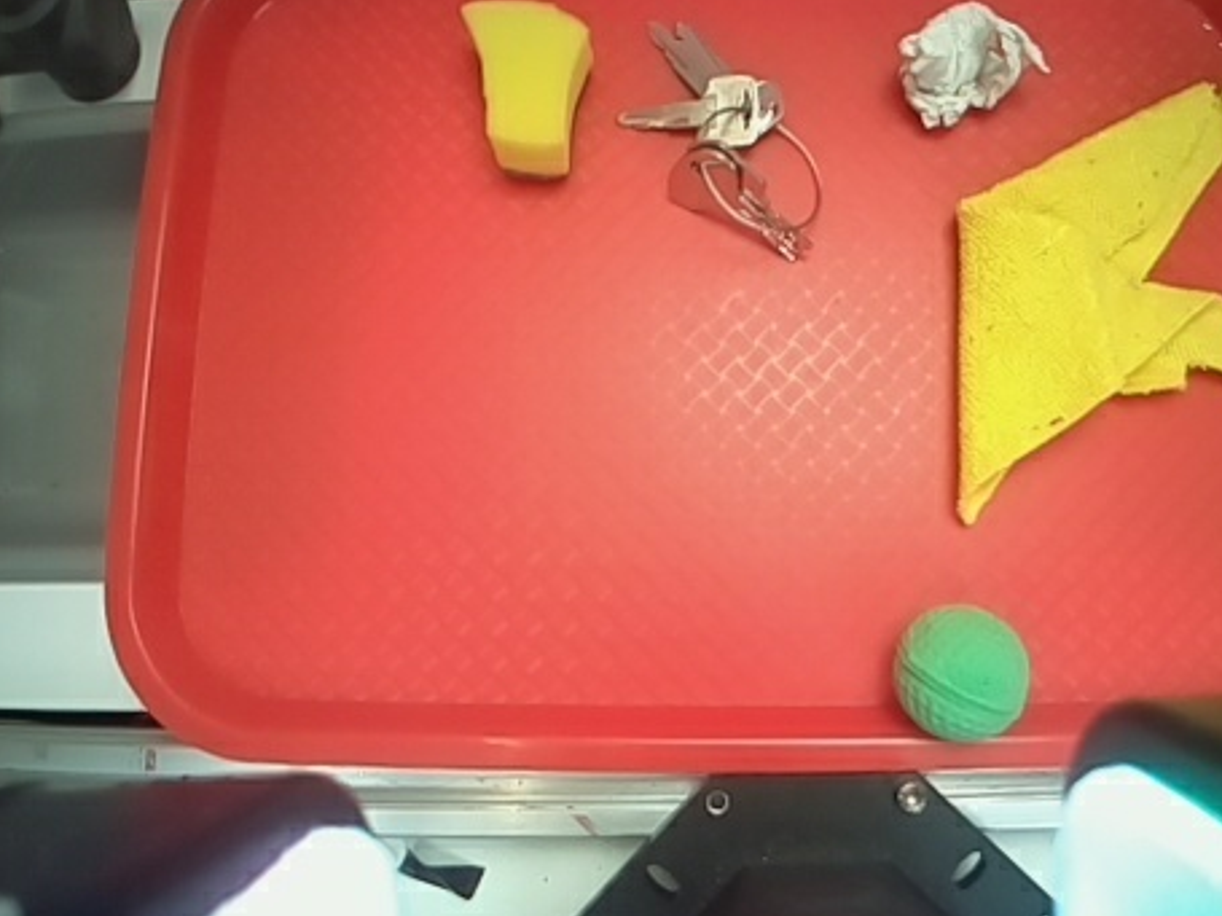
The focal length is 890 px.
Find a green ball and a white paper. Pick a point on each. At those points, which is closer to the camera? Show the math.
Green ball: pixel (965, 672), depth ~ 27.1 cm
White paper: pixel (970, 60), depth ~ 30.1 cm
Comparison: 27.1 < 30.1
Answer: green ball
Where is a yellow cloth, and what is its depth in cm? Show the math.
Location: (1081, 302)
Edges: (1050, 157), (1149, 392)
Span in pixels = sqrt((1149 - 1050)**2 + (392 - 157)**2) = 255 px
Real span ~ 8.8 cm
Depth = focal length * real span / span in pixels = 890 * 8.8 / 255 = 30.7 cm
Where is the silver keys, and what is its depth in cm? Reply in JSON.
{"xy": [734, 138], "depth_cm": 30.9}
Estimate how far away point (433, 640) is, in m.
0.292
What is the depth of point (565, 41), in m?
0.298
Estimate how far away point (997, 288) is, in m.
0.294
